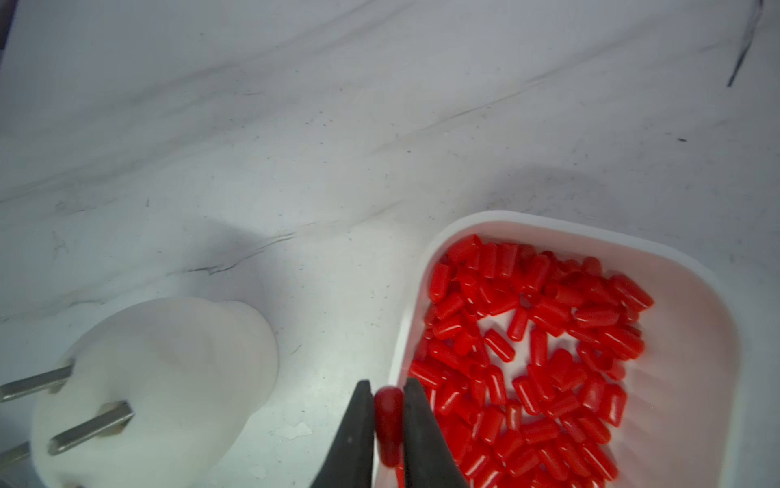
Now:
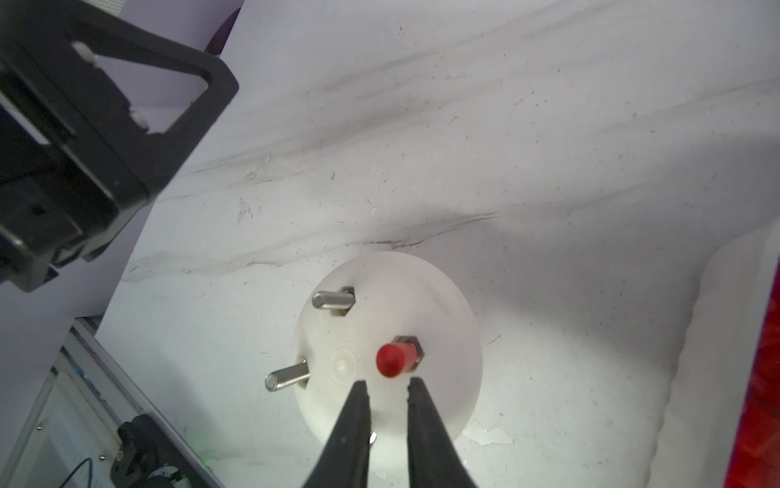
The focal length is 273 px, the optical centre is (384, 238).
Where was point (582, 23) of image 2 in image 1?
[359, 40]
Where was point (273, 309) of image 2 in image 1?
hidden
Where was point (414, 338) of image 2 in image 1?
[122, 403]
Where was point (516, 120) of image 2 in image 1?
[308, 140]
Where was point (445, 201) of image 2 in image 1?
[252, 224]
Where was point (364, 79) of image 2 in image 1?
[169, 92]
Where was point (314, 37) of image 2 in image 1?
[112, 37]
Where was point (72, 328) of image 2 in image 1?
out of view
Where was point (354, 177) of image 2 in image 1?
[168, 203]
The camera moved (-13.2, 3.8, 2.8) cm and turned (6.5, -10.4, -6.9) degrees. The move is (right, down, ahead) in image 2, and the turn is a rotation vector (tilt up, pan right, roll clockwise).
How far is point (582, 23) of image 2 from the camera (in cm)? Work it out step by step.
Same point in image 1: (359, 40)
Lens distortion: small, but non-square pixels can throw off triangulation
Depth by eye ≈ 24.0 cm
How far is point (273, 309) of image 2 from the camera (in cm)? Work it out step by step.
Same point in image 1: hidden, so can't triangulate
Depth by eye ≈ 29.3 cm
